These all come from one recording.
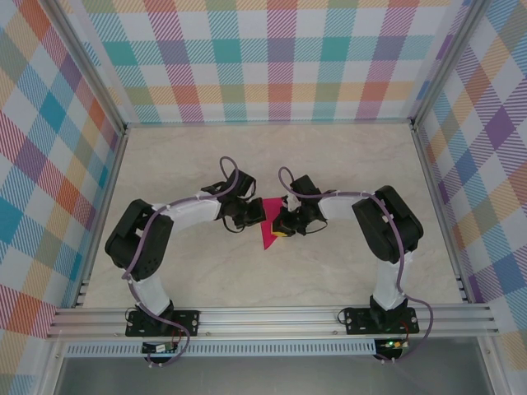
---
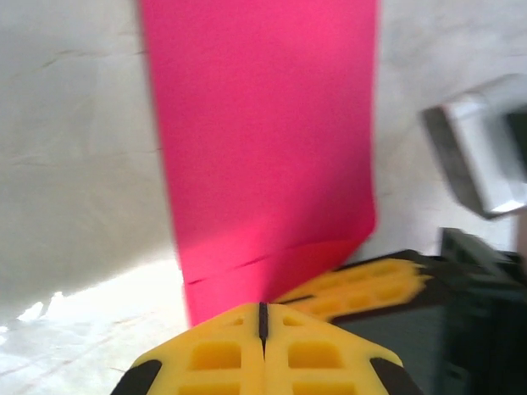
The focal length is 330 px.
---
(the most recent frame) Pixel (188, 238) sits 11.3 centimeters from the camera.
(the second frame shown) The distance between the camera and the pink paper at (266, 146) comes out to 12.0 centimeters.
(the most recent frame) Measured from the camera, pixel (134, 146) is 9.6 centimeters away.
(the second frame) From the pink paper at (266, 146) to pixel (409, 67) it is 8.4 centimeters.
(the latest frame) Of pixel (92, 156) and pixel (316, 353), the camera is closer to pixel (316, 353).
